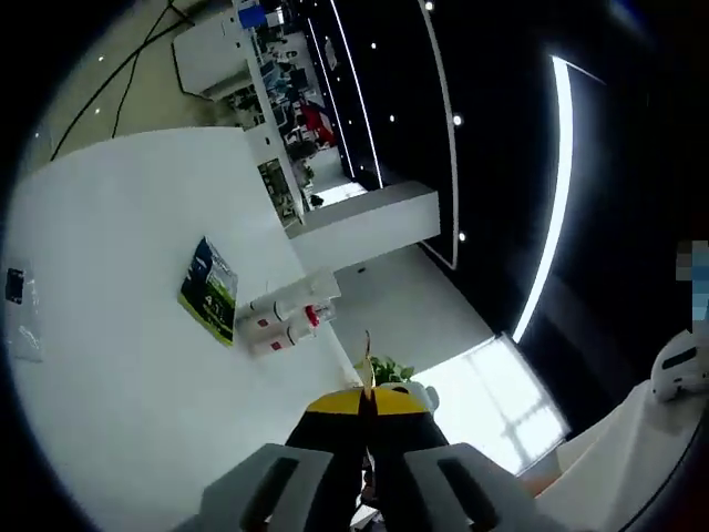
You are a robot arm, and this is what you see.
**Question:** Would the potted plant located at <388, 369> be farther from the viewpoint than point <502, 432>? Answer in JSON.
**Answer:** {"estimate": false}

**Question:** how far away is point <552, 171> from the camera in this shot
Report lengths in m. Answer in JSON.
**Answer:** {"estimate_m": 1.357}

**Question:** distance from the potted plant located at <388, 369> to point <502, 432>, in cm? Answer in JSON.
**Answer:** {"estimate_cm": 193.9}

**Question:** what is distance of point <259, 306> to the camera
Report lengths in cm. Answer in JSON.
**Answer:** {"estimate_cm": 35.7}

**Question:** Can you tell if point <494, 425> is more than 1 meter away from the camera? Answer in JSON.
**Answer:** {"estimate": true}

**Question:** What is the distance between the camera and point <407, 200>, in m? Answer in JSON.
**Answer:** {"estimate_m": 2.889}

